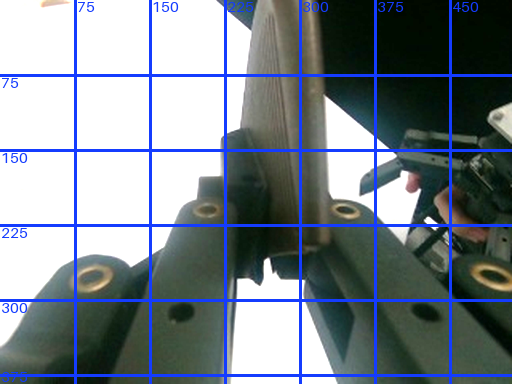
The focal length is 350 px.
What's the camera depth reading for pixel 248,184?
I'd estimate 89mm.
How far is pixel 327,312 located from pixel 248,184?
Close to 35mm.
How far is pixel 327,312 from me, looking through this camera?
The camera is 77mm from pixel 327,312.
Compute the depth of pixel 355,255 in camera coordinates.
It's roughly 69mm from the lens.
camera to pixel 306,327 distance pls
Estimated at 311mm.
